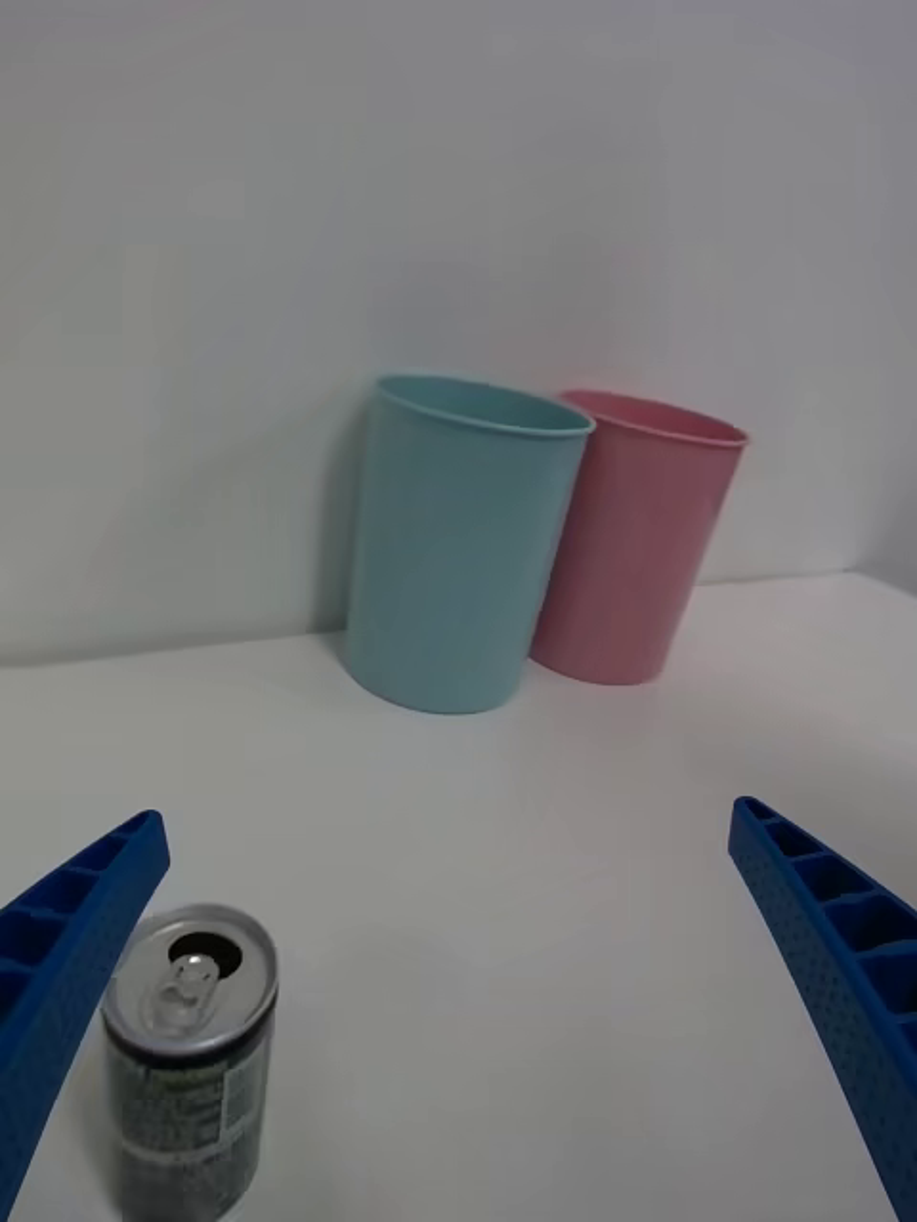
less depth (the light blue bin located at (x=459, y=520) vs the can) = can
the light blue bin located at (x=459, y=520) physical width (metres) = 0.15
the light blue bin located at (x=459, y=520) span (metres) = 0.26
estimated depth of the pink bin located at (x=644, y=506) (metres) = 0.59
